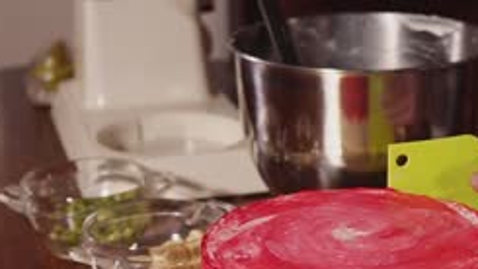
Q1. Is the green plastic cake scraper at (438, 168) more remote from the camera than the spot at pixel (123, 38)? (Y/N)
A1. N.

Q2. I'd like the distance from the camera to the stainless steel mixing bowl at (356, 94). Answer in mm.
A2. Roughly 1463 mm.

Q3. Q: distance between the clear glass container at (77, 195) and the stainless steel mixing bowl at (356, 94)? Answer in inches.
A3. They're about 13.4 in apart.

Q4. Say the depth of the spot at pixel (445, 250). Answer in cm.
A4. Close to 126.9 cm.

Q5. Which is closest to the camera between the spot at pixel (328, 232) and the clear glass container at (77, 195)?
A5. I'd say the spot at pixel (328, 232).

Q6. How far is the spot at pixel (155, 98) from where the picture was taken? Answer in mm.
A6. It's about 1861 mm away.

